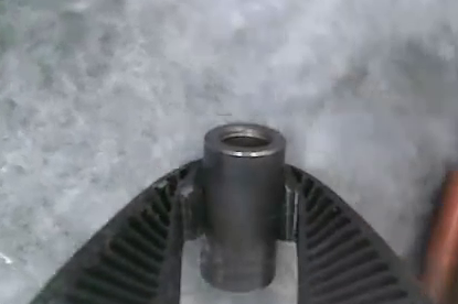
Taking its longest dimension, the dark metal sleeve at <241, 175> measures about 38 millimeters.
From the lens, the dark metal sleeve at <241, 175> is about 105 millimeters away.
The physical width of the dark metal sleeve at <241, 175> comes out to 17 millimeters.
